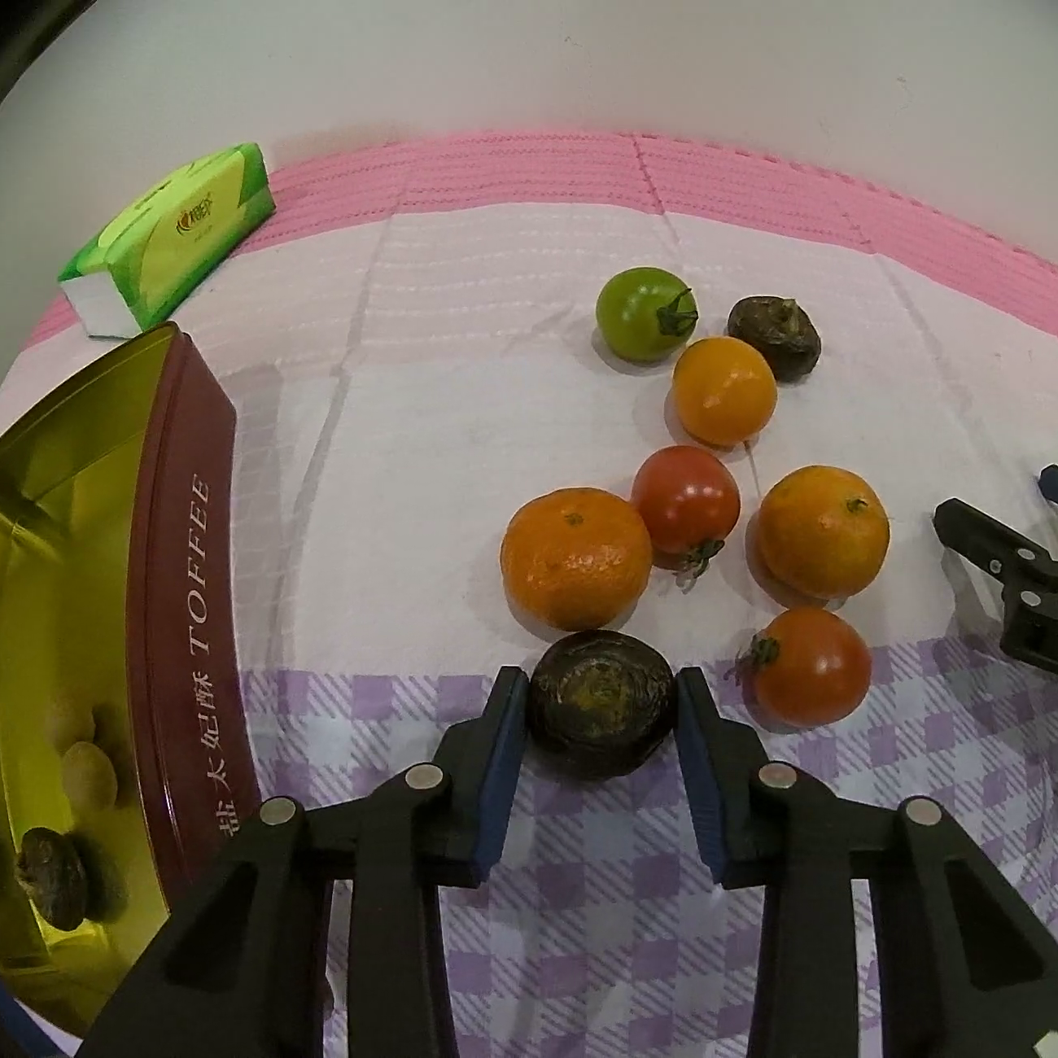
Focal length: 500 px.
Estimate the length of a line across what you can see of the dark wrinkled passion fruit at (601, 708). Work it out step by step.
Actual size ≈ 3.6 cm
Edge pixels: (601, 631), (601, 779)
Size in the image = 779 − 631 = 148 px
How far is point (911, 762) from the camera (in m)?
0.130
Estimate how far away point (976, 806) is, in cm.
12.3
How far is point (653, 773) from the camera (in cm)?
12.3
